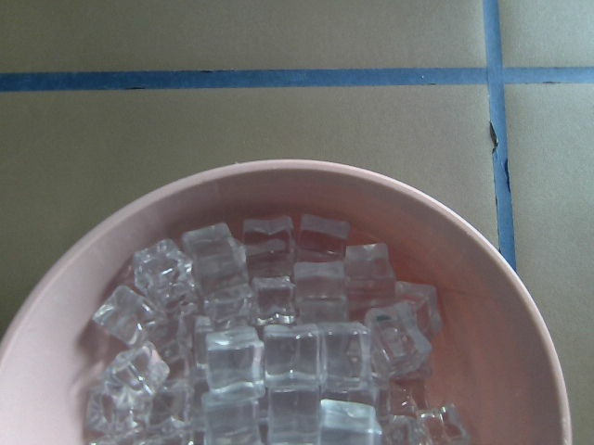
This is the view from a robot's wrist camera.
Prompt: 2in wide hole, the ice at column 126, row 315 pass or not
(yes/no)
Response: Yes.

